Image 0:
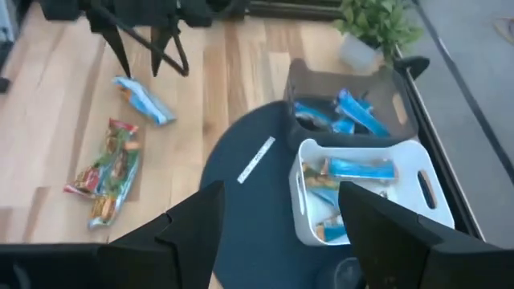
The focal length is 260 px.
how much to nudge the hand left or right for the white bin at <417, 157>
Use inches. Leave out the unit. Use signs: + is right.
8.9
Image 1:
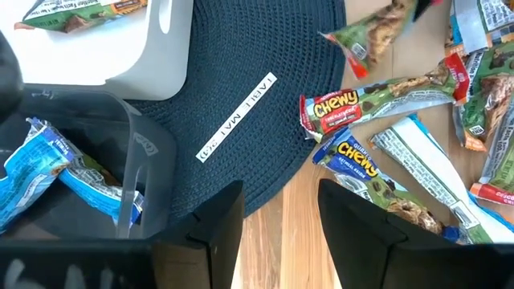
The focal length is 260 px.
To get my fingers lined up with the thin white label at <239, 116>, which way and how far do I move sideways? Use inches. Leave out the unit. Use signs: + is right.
-1.1
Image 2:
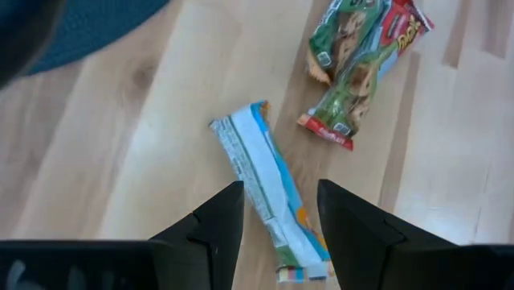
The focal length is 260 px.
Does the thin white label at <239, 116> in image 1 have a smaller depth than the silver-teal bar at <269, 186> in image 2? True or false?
false
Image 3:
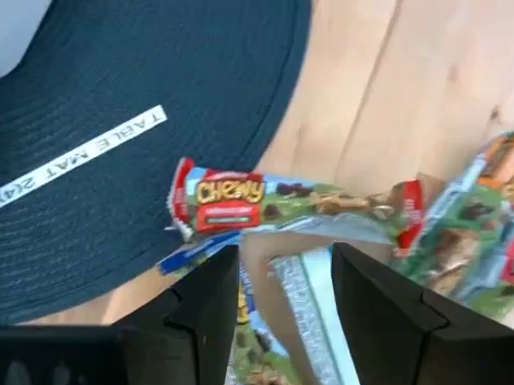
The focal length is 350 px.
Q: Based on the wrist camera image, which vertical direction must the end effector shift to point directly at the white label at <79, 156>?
up
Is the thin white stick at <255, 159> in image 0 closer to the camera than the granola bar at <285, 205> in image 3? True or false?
false
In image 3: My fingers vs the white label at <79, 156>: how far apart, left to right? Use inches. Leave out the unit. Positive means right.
-4.0
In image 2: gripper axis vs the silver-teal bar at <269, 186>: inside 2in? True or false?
true
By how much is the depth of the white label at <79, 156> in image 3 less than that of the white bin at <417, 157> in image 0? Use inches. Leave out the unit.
7.9
